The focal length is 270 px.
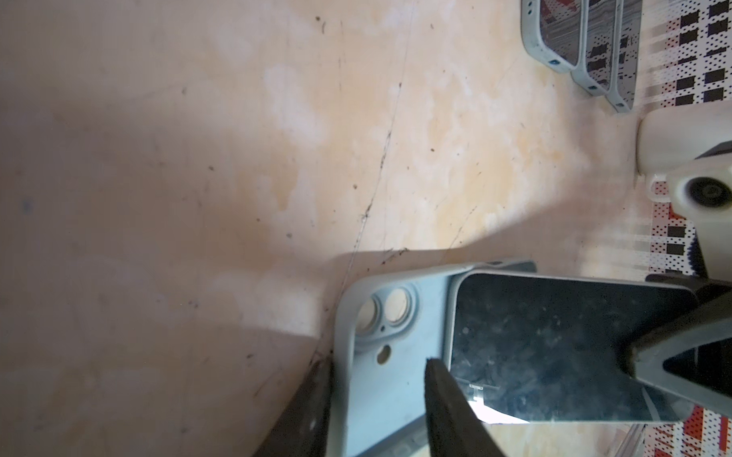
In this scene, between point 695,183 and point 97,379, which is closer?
point 97,379

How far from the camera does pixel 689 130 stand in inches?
12.21

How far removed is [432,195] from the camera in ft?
0.417

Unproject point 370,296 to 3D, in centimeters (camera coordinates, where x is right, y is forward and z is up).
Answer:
(0.2, 10.7, -2.5)

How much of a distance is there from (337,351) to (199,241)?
57 mm

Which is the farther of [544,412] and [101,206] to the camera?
[544,412]

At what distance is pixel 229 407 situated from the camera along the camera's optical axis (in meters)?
0.084

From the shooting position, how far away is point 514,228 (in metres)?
0.173

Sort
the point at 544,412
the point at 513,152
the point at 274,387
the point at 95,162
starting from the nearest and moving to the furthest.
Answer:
the point at 95,162, the point at 274,387, the point at 544,412, the point at 513,152

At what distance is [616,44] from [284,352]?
37.8 cm

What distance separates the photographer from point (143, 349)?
72 millimetres

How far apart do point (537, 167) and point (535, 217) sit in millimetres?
33

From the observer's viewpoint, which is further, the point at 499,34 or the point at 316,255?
the point at 499,34

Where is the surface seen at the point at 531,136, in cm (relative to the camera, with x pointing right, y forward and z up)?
(11.4, 17.8, 5.9)

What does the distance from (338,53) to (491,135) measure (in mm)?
100

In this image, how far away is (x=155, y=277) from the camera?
72 mm

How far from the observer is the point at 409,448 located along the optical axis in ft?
0.379

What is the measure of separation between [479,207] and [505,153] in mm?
40

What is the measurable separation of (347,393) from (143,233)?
0.076 metres

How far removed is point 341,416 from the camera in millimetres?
96

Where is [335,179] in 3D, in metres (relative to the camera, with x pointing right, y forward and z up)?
(-0.011, 0.098, 0.017)

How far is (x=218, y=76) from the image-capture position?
0.076 metres

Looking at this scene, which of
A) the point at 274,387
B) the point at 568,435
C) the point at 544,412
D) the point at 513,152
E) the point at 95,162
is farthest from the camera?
the point at 568,435
